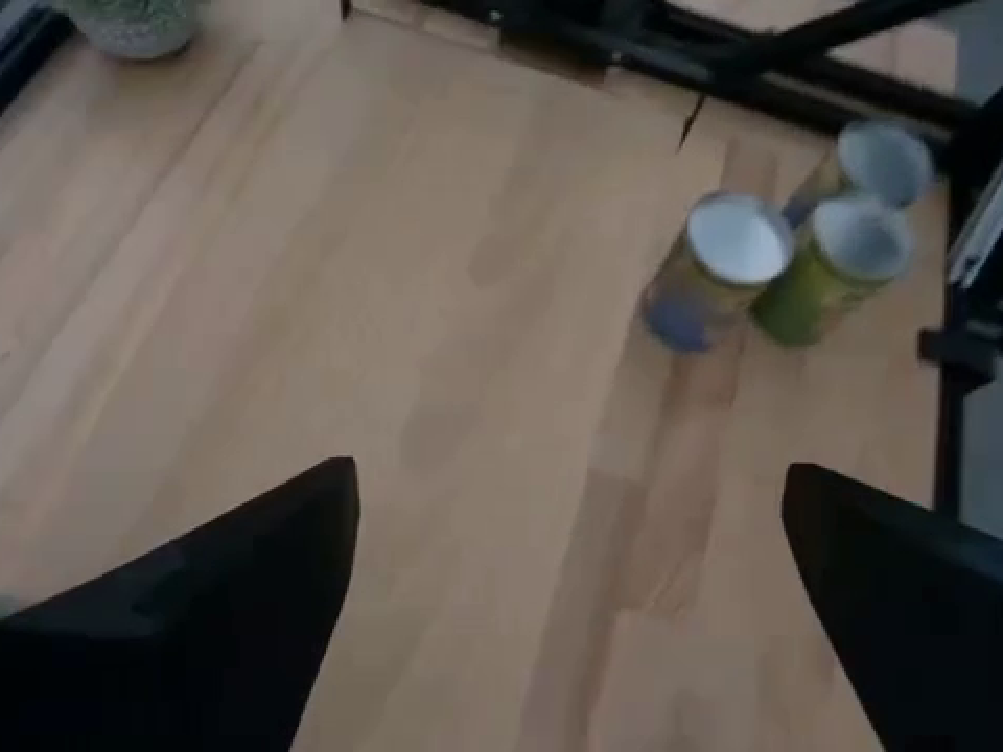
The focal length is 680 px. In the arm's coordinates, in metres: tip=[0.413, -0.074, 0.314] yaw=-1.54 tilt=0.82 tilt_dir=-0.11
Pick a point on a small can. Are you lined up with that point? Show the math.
Small can: at (732, 251)
Spot straight below the gripper: (491, 627)
Gap right in the image ≈ 0.145 m
Gap up in the image ≈ 0.221 m
Image right, in the arm's axes = (cos(yaw), sin(yaw)) = (cos(-1.54), sin(-1.54)) = (0.031, -1.000)
Image up, in the arm's axes = (-sin(yaw), cos(yaw)) = (1.000, 0.031)
Move = gap right × image right + gap up × image up = 0.145 × (0.031, -1.000) + 0.221 × (1.000, 0.031) = (0.225, -0.138) m
New position = tip + move = (0.413, -0.074) + (0.225, -0.138) = (0.638, -0.212) m
Distance to move = √(0.225² + (-0.138)²) = 0.264 m
Lined up (within 0.02 m)? 0.264 ≥ 0.02, so no
